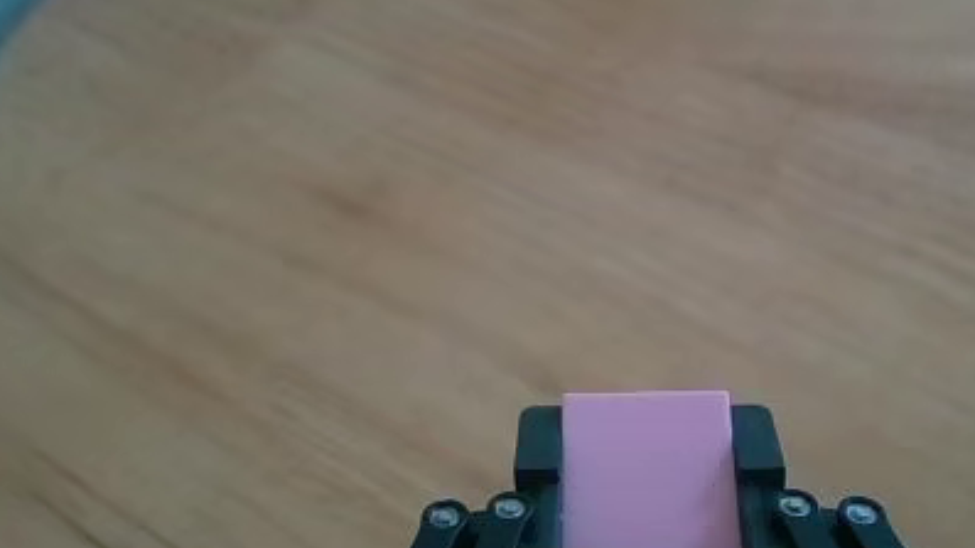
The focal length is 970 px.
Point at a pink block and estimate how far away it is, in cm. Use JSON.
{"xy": [649, 455], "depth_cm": 16.4}
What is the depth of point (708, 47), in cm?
29.5
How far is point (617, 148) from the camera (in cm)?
27.5
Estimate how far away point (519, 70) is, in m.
0.300
